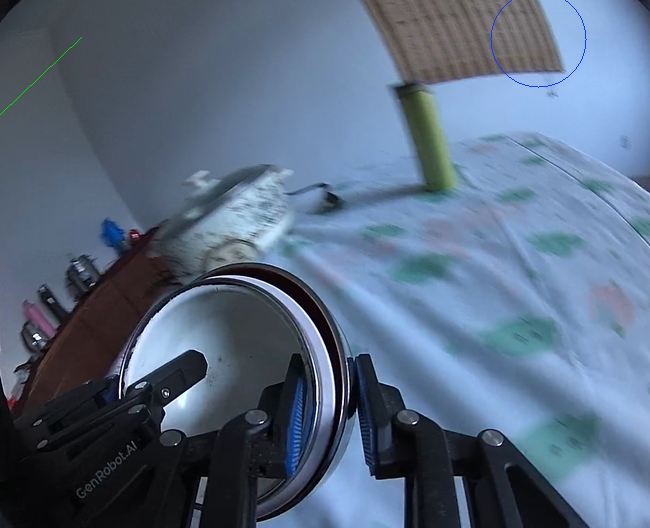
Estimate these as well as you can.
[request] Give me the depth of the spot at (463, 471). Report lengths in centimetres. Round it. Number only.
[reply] 6
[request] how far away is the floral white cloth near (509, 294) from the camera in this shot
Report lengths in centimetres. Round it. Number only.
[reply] 21
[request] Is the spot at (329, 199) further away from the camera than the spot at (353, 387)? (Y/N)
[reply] Y
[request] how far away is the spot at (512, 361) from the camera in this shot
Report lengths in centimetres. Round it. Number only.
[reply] 16
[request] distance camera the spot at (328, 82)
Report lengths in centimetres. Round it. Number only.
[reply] 148
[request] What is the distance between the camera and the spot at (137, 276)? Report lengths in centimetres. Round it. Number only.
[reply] 186
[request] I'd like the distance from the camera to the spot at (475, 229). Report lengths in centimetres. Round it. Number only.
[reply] 30
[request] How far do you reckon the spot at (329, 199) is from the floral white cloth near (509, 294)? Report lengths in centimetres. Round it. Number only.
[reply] 38
